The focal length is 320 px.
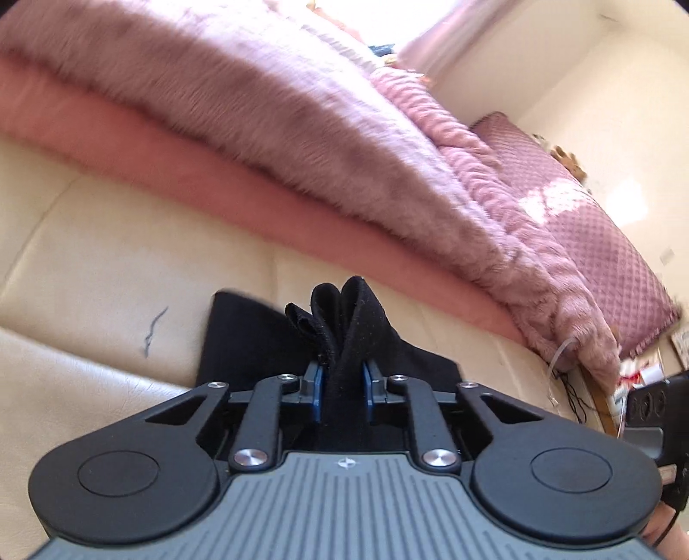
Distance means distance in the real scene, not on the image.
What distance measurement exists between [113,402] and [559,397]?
0.807 metres

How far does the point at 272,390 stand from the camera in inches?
3.64

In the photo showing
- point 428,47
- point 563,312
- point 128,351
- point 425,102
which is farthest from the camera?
point 428,47

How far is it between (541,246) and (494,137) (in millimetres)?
1805

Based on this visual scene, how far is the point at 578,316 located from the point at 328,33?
2.071m

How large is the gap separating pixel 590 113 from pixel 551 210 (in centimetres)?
112.8

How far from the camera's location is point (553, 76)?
1.821 m

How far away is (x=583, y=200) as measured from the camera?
141.8 centimetres

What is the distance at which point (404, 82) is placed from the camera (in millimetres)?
1479

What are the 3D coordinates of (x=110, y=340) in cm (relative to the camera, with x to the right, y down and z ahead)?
(-13.8, 3.2, 15.3)

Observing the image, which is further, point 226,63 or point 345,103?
point 345,103

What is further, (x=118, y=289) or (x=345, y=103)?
(x=345, y=103)

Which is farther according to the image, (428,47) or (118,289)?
(428,47)

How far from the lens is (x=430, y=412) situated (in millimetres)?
79

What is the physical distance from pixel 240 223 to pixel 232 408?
24.3 cm

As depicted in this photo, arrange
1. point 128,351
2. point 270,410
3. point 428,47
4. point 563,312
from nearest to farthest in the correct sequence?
point 270,410
point 128,351
point 563,312
point 428,47

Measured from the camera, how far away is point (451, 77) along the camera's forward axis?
1919 millimetres

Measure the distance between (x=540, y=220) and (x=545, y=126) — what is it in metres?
1.075

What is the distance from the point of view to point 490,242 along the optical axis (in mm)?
532

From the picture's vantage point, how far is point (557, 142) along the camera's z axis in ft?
6.081

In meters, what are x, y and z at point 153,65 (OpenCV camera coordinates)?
(-0.188, -0.222, 0.220)

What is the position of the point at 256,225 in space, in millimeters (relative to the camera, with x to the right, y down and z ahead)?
(-86, -61, 310)

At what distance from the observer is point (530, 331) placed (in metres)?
0.639
